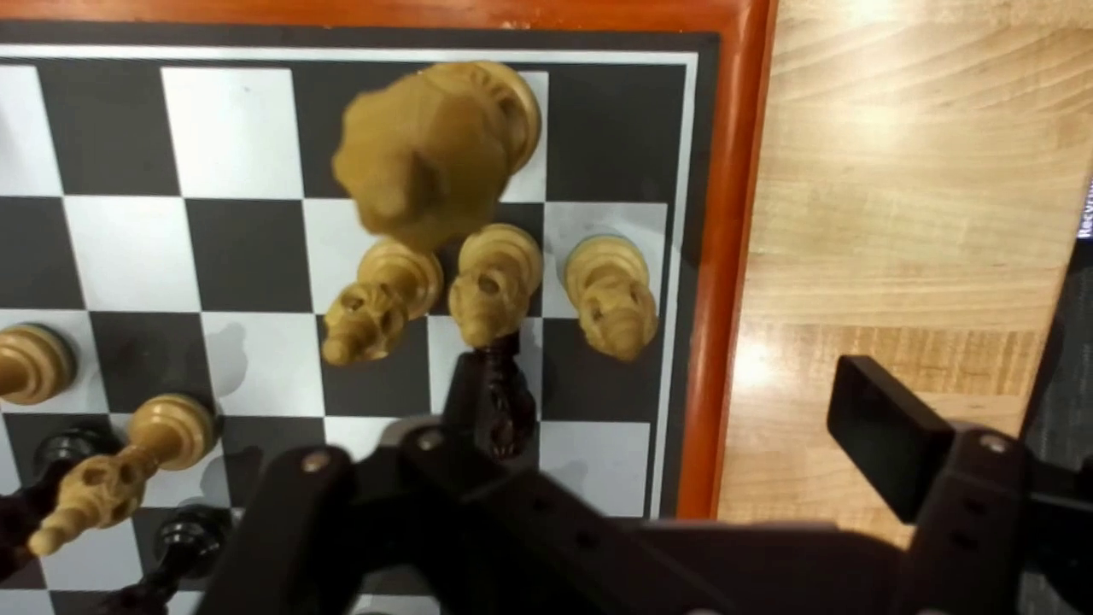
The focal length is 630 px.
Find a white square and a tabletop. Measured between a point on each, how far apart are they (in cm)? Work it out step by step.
White square: at (593, 478), depth ≈ 23.7 cm
Tabletop: at (888, 213), depth ≈ 22.6 cm
Offset across the image ≈ 14.4 cm
Depth offset = 23.7 - 22.6 = 1.1 cm
Distance = √(offset across the image² + depth offset²) = √(14.4² + 1.1²) = 14.4 cm
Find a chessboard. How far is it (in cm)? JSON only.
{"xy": [136, 255], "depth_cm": 21.6}
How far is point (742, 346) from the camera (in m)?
0.242
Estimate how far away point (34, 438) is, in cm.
23.5
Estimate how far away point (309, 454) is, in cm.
10.5
